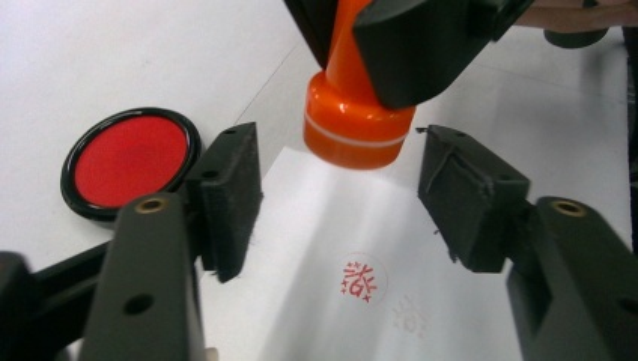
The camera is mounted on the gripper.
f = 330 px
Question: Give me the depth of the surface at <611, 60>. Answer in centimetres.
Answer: 20.6 centimetres

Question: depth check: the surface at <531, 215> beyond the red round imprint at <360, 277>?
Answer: nope

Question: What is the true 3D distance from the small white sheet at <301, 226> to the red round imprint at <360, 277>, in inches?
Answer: 1.4 inches

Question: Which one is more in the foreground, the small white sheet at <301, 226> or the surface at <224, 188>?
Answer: the surface at <224, 188>

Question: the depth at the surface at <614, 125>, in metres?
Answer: 0.178 metres

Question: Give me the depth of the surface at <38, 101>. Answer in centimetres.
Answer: 20.5 centimetres

